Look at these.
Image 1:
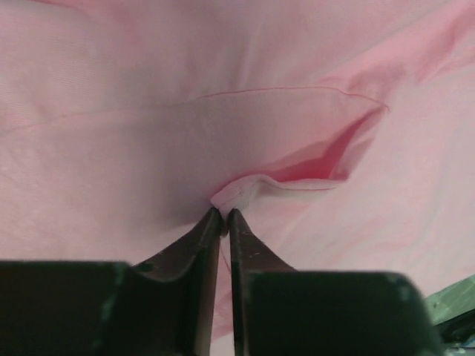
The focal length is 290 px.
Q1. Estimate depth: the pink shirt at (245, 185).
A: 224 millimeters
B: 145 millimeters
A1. B

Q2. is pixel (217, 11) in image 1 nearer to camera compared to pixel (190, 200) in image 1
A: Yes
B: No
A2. A

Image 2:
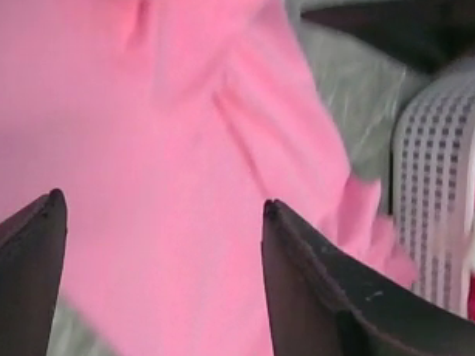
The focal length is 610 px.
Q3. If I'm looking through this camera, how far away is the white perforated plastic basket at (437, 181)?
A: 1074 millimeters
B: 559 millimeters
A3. B

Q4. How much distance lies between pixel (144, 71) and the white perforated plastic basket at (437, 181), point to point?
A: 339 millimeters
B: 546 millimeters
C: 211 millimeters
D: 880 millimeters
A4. A

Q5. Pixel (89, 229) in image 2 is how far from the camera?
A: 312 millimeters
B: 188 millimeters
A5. A

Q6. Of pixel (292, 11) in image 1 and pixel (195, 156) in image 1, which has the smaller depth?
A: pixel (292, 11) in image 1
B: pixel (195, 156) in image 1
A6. A

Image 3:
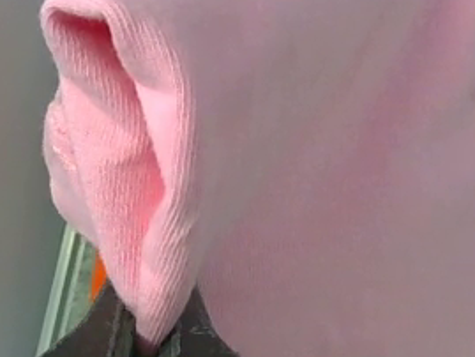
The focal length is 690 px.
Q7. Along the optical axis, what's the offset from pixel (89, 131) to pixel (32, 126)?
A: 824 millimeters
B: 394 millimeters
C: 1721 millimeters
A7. B

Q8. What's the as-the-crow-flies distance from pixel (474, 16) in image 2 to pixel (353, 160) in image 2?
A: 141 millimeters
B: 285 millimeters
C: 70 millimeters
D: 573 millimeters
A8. B

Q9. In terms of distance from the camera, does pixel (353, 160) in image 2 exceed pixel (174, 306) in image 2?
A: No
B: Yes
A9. B

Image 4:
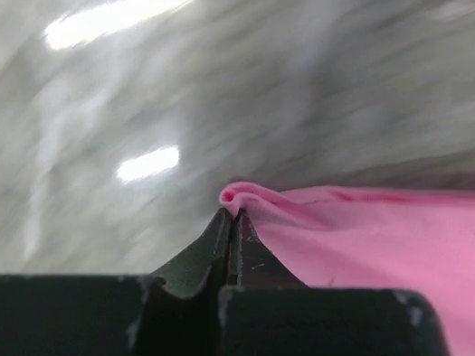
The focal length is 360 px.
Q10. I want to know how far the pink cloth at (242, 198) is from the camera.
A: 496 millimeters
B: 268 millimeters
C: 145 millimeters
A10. C

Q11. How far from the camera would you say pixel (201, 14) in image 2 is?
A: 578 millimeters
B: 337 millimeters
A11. B

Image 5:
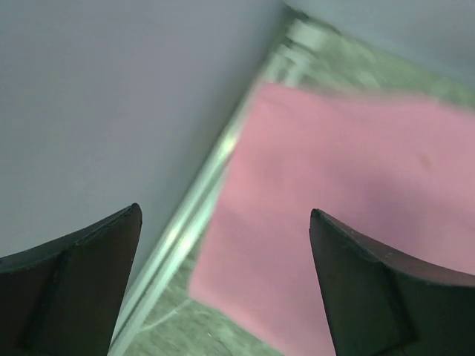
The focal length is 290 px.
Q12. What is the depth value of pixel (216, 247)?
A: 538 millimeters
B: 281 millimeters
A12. B

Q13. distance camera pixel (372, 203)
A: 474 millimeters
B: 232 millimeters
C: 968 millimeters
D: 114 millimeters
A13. B

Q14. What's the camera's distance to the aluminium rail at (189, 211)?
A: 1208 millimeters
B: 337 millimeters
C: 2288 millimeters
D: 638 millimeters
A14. B

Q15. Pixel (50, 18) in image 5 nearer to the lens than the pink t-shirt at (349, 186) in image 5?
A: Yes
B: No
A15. A

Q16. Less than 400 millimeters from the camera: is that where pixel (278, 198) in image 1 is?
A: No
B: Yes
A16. B

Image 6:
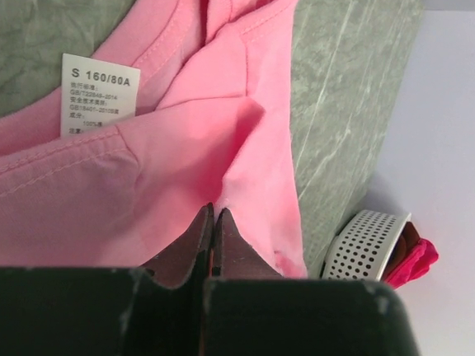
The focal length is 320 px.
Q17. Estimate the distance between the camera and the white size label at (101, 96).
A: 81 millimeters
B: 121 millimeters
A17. B

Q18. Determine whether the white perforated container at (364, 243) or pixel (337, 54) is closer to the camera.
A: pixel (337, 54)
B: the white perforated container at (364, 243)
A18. A

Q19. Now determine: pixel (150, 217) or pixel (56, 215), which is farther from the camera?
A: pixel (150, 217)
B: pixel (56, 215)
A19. A

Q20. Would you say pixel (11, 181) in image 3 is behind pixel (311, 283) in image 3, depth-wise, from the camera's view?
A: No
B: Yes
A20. B

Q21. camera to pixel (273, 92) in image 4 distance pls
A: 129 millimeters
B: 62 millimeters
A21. A

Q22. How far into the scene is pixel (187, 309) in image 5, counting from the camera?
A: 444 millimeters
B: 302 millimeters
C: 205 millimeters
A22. B

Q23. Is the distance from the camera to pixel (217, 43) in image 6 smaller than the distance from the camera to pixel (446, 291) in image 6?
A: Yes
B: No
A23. A

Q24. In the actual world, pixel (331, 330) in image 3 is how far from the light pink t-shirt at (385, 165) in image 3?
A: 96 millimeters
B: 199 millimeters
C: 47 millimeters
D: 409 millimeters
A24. C

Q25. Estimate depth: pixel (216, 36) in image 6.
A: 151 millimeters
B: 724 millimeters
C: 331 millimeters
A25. A

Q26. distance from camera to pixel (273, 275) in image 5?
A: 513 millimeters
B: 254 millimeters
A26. B

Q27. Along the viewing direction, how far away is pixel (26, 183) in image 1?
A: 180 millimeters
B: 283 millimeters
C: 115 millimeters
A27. C

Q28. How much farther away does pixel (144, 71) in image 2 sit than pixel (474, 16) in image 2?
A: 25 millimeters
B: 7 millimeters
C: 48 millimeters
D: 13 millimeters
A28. C

